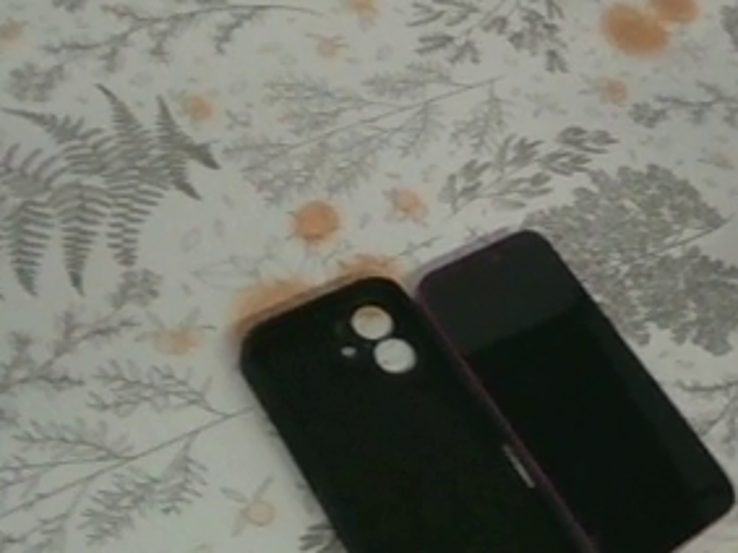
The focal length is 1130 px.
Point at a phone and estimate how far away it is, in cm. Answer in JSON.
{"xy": [629, 470], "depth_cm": 44.5}
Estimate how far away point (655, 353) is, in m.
0.496
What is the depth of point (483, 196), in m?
0.531
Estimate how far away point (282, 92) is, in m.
0.543
